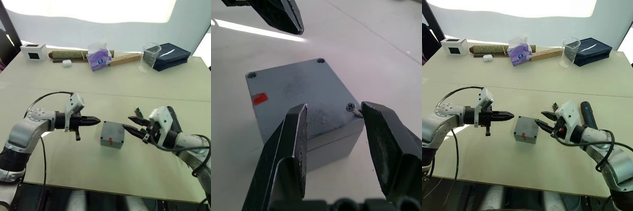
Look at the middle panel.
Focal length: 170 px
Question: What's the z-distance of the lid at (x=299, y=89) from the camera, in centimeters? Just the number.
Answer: 13.0

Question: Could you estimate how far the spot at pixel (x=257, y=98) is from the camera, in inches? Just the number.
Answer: 4.9

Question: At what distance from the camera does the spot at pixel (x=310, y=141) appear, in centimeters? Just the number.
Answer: 10.6

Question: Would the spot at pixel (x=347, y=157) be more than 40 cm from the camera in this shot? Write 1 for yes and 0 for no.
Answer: 0

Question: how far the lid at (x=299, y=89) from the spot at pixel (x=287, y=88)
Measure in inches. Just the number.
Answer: 0.4

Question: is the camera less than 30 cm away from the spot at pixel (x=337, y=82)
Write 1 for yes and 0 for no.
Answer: 1

